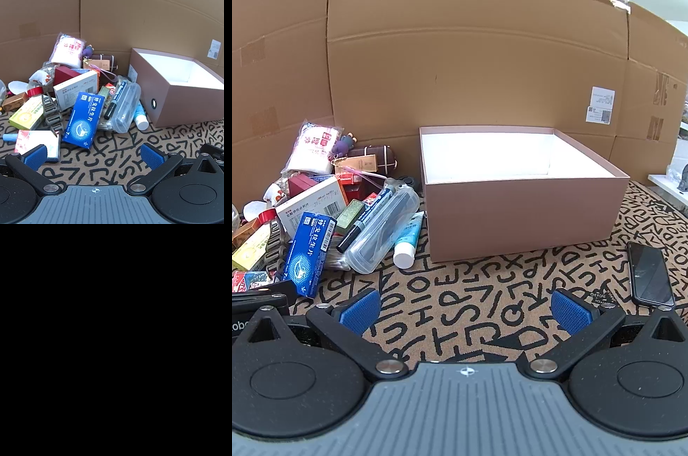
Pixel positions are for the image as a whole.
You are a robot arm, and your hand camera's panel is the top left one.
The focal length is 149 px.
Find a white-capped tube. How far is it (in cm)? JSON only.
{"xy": [140, 116], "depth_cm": 33.9}
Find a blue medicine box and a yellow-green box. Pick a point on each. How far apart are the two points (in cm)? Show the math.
Blue medicine box: pixel (84, 120), depth ≈ 29.2 cm
Yellow-green box: pixel (27, 114), depth ≈ 32.8 cm
Gap in the image plane ≈ 14.0 cm
Depth gap = 32.8 − 29.2 = 3.6 cm
Straight-line distance = √(gap in the image plane² + depth gap²) = √(14.0² + 3.6²) = 14.5 cm
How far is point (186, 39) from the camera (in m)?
0.454
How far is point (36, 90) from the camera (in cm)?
38.1
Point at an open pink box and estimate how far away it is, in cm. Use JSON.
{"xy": [186, 102], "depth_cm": 30.0}
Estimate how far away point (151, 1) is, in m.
0.368
